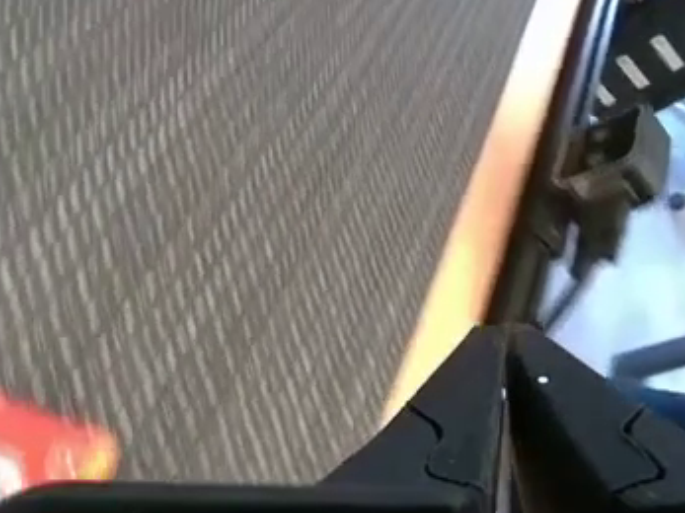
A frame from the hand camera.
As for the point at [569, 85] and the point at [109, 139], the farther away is the point at [569, 85].
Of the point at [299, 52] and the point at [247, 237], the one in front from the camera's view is the point at [247, 237].
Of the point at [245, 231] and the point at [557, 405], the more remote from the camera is the point at [245, 231].
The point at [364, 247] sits 23.9 centimeters from the camera.
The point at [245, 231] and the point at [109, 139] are 4.8 centimeters apart.
